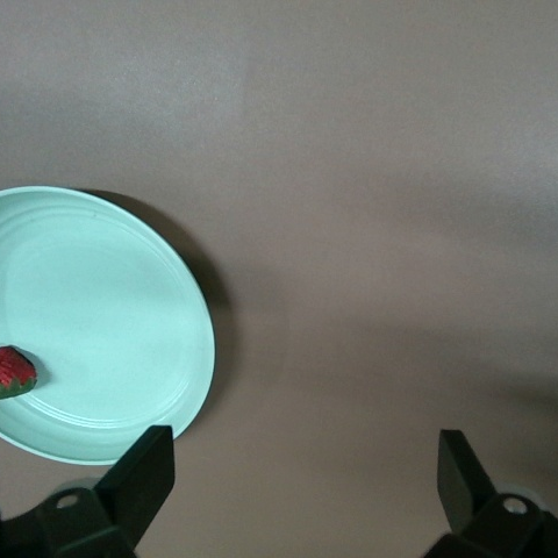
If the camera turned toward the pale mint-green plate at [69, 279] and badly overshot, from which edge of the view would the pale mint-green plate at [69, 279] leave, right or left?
right
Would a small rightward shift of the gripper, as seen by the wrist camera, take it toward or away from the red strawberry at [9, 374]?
away from
